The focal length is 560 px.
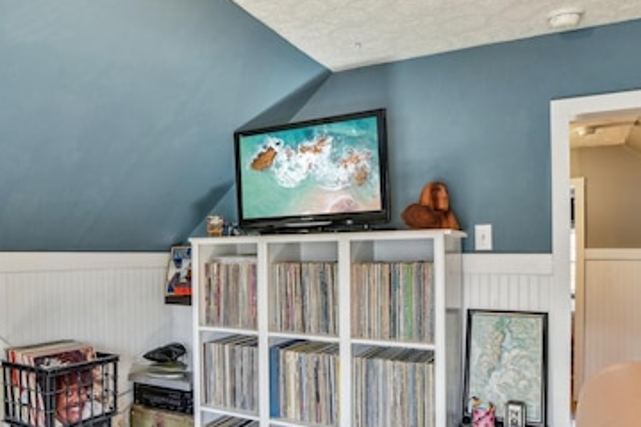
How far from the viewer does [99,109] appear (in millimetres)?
2018

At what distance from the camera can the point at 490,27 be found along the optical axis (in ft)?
7.93

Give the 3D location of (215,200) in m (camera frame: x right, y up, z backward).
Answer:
(-0.61, 0.07, -3.14)

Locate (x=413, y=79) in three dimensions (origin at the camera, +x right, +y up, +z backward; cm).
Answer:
(42, 62, -276)

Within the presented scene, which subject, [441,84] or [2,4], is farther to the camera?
[441,84]

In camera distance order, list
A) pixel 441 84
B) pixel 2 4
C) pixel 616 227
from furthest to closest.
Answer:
pixel 616 227 → pixel 441 84 → pixel 2 4

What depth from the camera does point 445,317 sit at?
225cm

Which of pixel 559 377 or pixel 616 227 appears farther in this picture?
pixel 616 227

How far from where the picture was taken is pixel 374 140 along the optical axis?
2.41 m

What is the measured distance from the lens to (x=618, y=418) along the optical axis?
22.0 inches

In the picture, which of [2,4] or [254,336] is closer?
[2,4]

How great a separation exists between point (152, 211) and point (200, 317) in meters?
0.60

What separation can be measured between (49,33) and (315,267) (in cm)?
140

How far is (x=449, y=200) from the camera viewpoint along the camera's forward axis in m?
2.64

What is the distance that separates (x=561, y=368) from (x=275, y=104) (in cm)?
176

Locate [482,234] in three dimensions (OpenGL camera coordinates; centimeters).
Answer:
(71, -10, -260)

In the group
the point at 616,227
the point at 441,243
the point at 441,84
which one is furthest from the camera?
the point at 616,227

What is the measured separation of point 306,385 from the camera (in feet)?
8.03

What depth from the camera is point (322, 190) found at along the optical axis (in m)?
2.53

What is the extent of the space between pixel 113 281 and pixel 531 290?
6.68 feet

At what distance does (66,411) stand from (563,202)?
223cm

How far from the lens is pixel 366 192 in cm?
244

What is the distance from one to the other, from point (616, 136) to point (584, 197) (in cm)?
52
